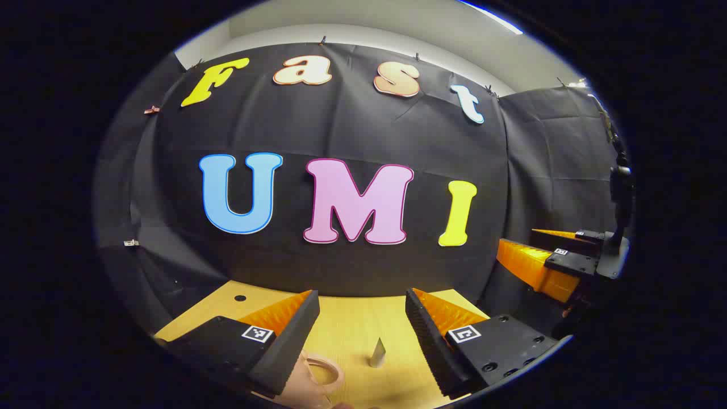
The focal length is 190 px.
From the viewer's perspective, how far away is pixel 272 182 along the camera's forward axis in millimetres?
573

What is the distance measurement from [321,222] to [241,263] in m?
0.43

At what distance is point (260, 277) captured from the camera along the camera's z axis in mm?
632

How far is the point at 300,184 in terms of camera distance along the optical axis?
1.941 ft

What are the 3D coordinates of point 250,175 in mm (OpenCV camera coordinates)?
(-403, -132, 554)

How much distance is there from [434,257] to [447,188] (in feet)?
1.02

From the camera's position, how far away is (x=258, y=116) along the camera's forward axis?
1.812 ft

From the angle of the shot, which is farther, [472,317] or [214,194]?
[214,194]

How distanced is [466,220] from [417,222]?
228 mm

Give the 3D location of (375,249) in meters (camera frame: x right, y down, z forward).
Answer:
(0.048, 0.171, 0.643)

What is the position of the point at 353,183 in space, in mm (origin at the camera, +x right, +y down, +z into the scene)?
(-30, -92, 607)

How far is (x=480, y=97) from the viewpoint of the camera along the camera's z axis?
2.202 ft

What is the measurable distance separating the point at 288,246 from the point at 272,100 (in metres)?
0.67

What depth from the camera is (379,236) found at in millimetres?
624

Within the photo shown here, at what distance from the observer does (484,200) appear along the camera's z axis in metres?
0.67

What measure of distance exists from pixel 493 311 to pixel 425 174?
34.46 inches

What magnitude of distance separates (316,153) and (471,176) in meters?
0.62

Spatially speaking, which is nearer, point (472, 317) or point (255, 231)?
point (472, 317)

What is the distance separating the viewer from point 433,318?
88 mm

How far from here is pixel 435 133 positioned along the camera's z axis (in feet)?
2.13

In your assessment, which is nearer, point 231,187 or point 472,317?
point 472,317
